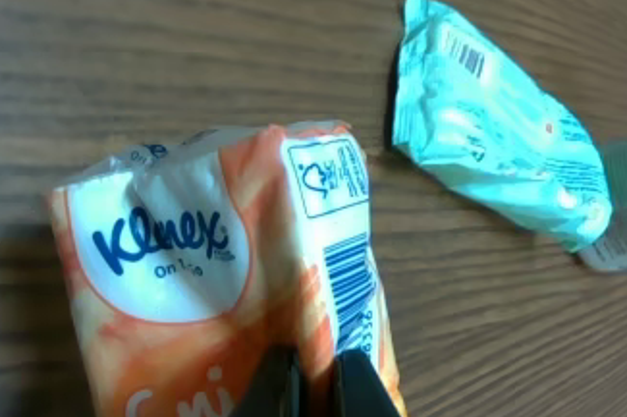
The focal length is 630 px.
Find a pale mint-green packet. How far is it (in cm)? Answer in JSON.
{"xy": [487, 132], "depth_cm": 23.9}
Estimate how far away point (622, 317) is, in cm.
34.4
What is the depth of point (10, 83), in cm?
14.3
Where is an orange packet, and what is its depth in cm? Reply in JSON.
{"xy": [211, 226], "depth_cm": 9.5}
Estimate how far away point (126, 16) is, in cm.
16.9
